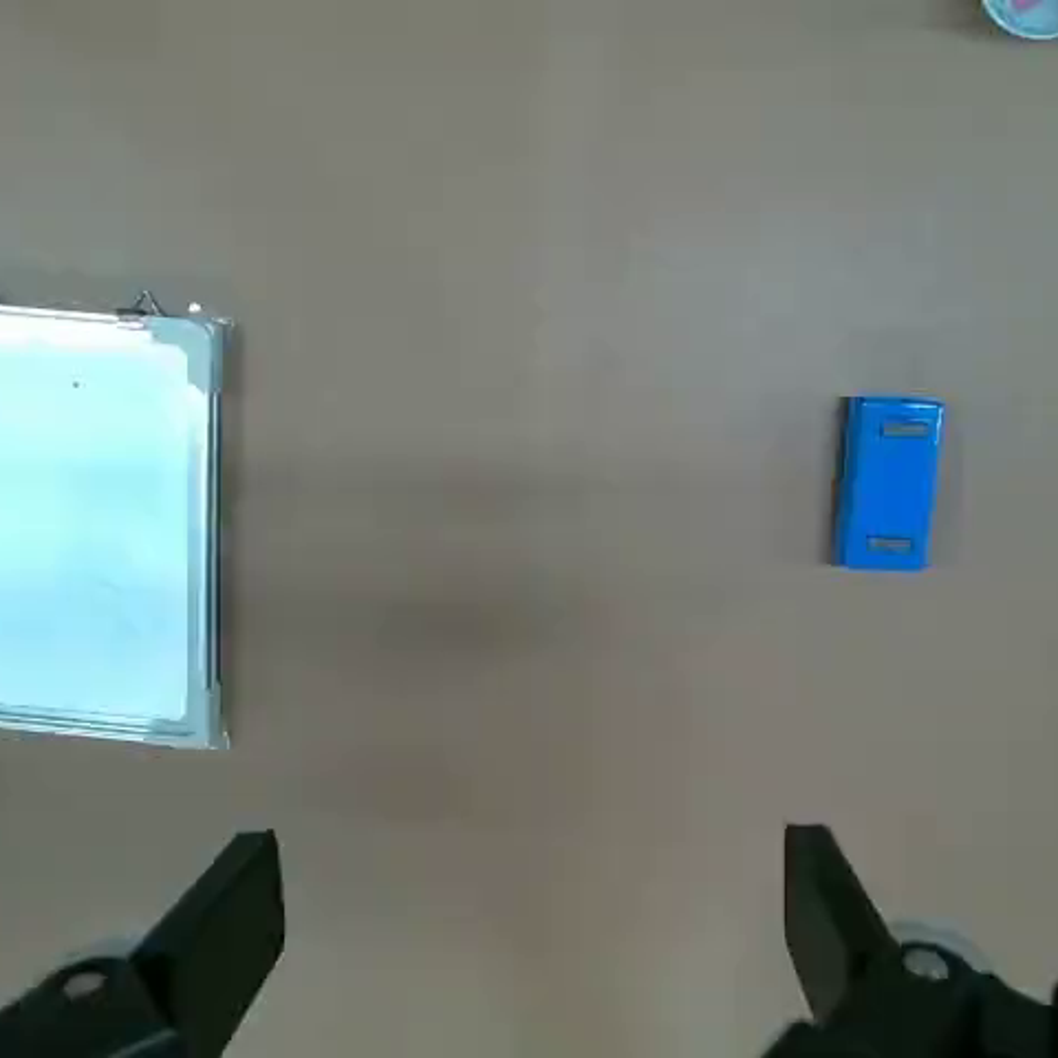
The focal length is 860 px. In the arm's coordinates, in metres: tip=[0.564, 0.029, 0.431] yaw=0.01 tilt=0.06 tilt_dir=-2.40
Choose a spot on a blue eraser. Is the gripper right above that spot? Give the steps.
Blue eraser: at (895, 430)
Spot straight below the gripper: (603, 516)
Offset right in the image ≈ 0.181 m
Offset up in the image ≈ 0.057 m
Image right, in the arm's axes = (cos(yaw), sin(yaw)) = (cos(0.01), sin(0.01)) = (1.000, 0.010)
Image up, in the arm's axes = (-sin(yaw), cos(yaw)) = (-0.010, 1.000)
Move = offset right × image right + offset up × image up = 0.181 × (1.000, 0.010) + 0.057 × (-0.010, 1.000) = (0.180, 0.059) m
New position = tip + move = (0.564, 0.029) + (0.180, 0.059) = (0.744, 0.088) m
Distance to move = √(0.180² + 0.059²) = 0.189 m
Lined up (within 0.02 m)? 0.189 ≥ 0.02, so no
